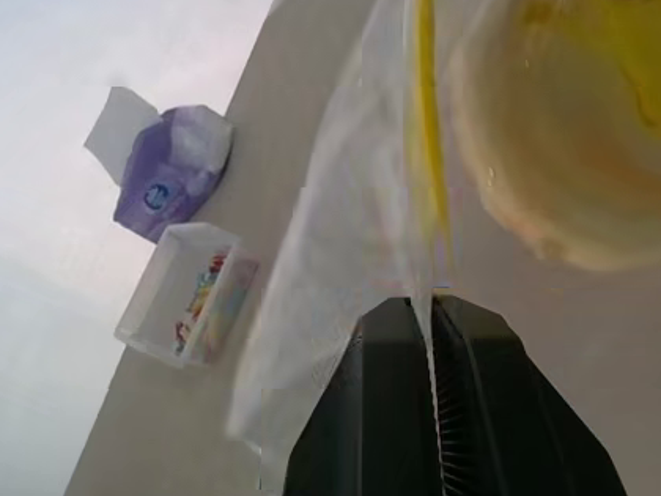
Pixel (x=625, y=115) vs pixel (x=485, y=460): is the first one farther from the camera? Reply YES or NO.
YES
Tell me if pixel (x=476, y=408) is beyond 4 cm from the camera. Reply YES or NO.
YES
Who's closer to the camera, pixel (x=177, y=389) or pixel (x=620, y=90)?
pixel (x=620, y=90)
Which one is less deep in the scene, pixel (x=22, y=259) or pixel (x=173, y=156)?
pixel (x=173, y=156)
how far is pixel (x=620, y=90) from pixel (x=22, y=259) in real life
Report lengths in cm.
78.7
